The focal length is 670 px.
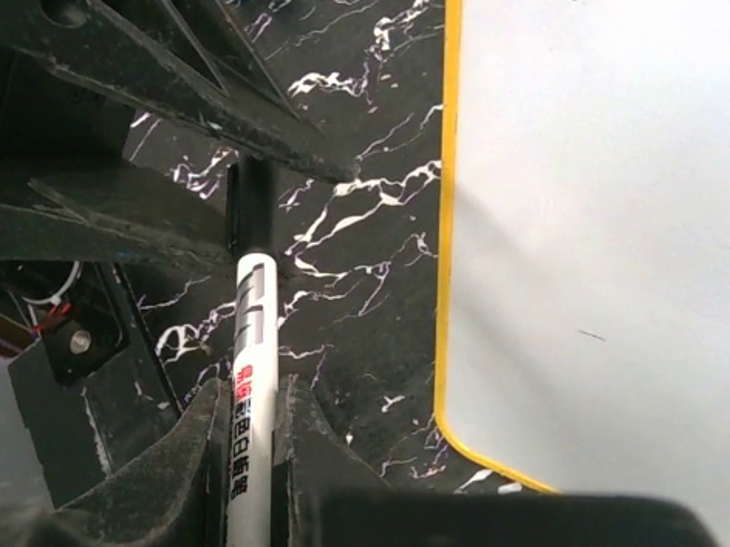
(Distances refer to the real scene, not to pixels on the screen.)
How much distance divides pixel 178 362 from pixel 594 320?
301 mm

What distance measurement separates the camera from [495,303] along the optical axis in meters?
0.307

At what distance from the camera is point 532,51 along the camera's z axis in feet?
0.791

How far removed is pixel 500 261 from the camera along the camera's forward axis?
0.964ft

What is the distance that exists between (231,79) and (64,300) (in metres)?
0.410

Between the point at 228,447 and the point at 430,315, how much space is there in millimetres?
310

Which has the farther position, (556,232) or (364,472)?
(556,232)

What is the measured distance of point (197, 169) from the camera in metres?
0.539

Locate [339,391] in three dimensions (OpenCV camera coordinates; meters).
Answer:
(-0.017, 0.076, 0.427)

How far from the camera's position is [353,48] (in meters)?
0.531

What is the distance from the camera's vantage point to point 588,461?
322mm

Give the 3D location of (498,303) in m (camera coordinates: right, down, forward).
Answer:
(0.058, 0.014, 0.305)

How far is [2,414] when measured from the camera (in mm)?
510

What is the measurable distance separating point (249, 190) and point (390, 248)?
28.4cm

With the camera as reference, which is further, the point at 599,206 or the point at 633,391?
the point at 633,391

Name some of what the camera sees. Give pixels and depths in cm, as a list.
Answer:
- marker (251, 400): 13.6 cm

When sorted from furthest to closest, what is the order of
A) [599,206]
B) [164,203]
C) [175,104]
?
[599,206] → [164,203] → [175,104]

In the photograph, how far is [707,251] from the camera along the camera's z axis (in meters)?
0.243
